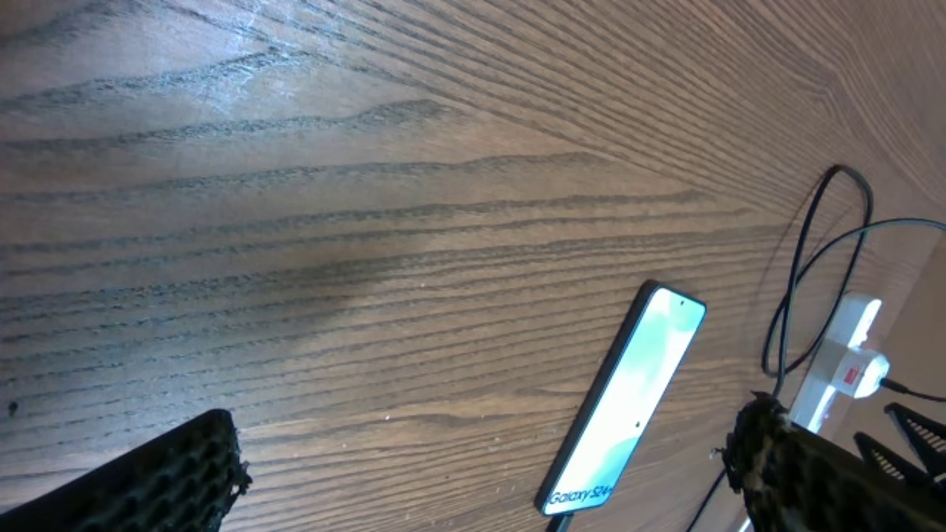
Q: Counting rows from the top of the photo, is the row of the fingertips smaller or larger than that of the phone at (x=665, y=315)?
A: larger
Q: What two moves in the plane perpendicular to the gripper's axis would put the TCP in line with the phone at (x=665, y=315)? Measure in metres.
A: right by 0.113 / down by 0.078
